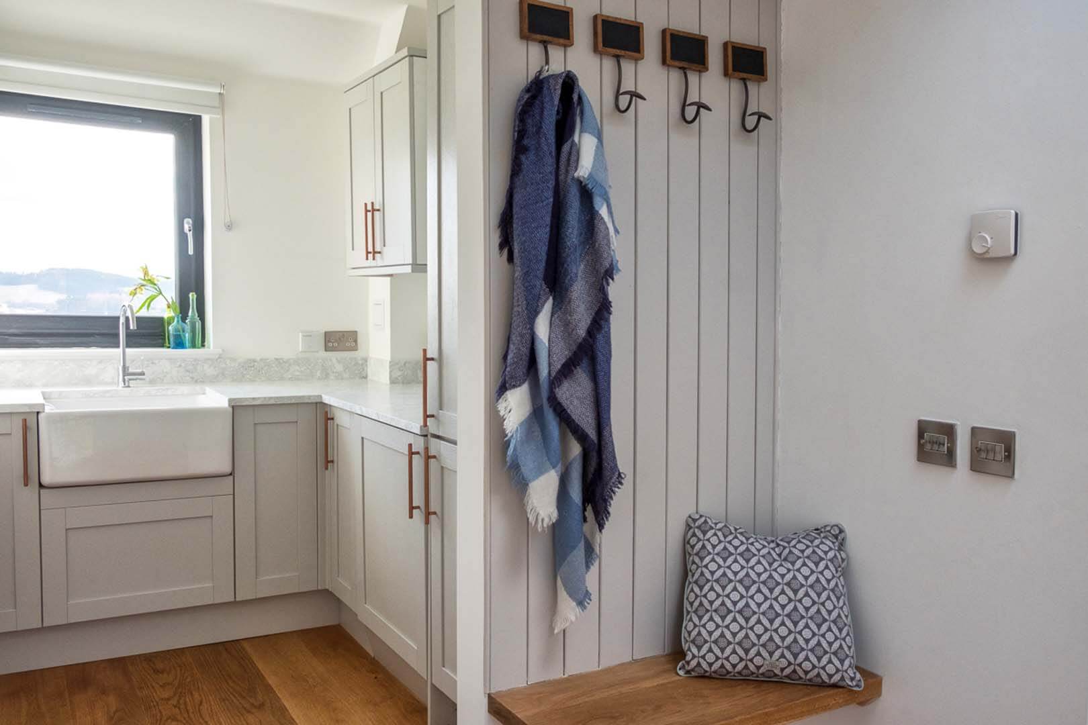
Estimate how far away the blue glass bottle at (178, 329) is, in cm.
354.3
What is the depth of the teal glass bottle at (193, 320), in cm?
356.4
